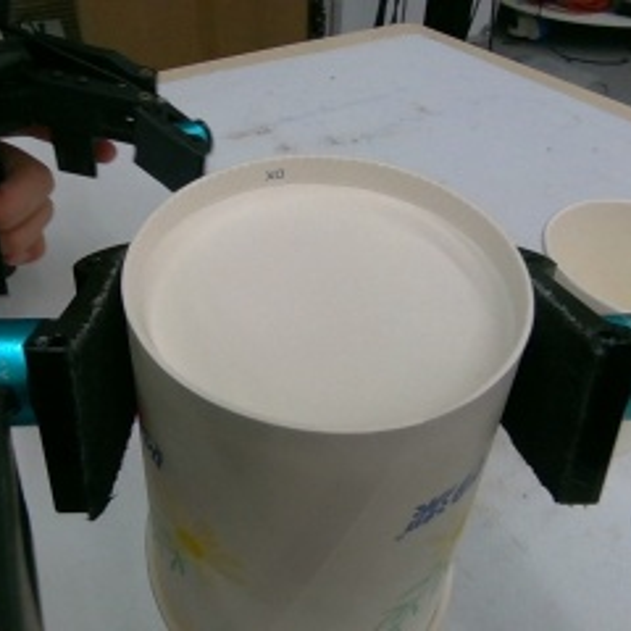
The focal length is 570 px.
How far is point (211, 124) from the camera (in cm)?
46.7
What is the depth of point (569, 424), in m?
0.077
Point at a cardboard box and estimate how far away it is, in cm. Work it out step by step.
Pixel: (172, 32)
Opposite edges: (82, 34), (306, 34)
Span in the image = 306 - 82 = 224 px
True span ≈ 73.5 cm
Depth = focal length · true span / span in the image = 570 · 73.5 / 224 = 187.0 cm
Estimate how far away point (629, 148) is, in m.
0.419
